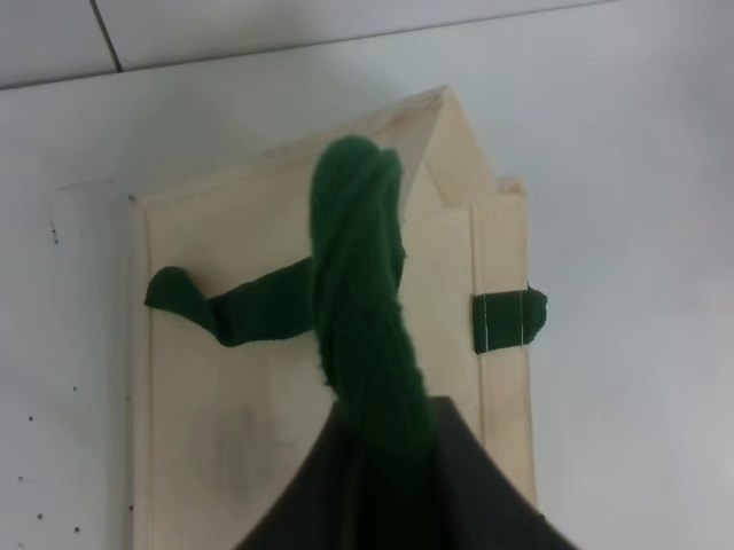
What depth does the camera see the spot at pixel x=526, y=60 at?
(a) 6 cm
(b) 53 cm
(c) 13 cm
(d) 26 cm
(b) 53 cm
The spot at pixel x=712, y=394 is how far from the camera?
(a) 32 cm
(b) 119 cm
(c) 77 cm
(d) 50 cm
(d) 50 cm
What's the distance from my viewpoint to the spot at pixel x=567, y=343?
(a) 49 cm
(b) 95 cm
(a) 49 cm
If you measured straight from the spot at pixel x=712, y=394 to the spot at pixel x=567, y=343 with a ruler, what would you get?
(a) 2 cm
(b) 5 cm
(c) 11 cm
(c) 11 cm
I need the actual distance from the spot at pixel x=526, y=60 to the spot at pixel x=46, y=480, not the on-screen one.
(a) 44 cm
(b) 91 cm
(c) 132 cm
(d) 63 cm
(a) 44 cm
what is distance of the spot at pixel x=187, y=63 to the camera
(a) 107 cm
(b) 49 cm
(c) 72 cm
(b) 49 cm
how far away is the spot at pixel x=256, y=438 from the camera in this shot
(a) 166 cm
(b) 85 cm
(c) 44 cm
(c) 44 cm
